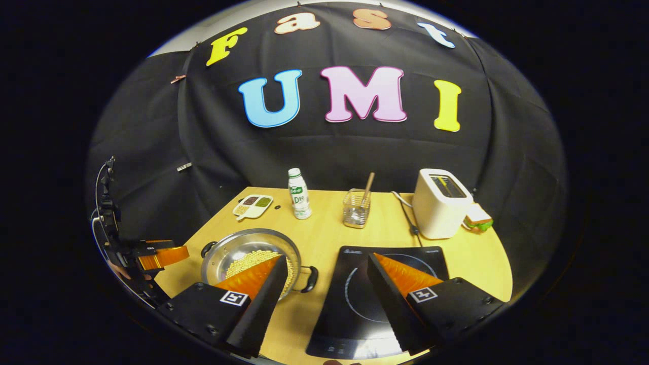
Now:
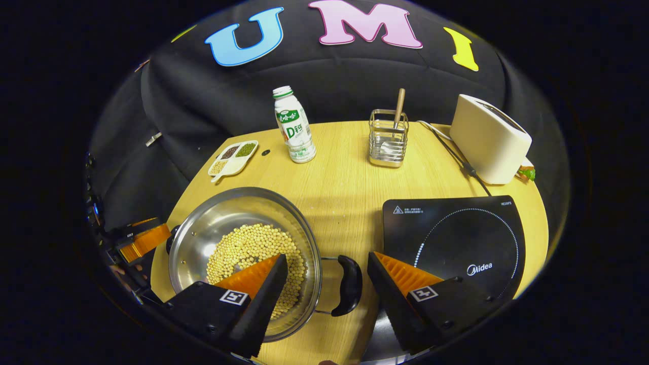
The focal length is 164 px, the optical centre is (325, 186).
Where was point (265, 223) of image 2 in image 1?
[274, 250]
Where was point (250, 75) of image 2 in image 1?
[271, 139]
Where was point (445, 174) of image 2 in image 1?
[395, 233]
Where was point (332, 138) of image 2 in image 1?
[324, 203]
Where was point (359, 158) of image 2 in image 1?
[338, 221]
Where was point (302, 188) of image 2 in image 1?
[299, 236]
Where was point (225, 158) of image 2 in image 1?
[247, 204]
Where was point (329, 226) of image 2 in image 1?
[310, 258]
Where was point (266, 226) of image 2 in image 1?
[274, 252]
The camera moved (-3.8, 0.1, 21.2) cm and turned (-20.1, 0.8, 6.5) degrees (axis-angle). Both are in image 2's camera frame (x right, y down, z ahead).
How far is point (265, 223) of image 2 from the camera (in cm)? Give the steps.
In image 1: (274, 250)
Lens distortion: too large to triangulate
Estimated depth ≈ 25.4 cm
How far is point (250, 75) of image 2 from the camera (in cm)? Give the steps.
In image 1: (271, 139)
Lens distortion: too large to triangulate
Estimated depth ≈ 42.2 cm
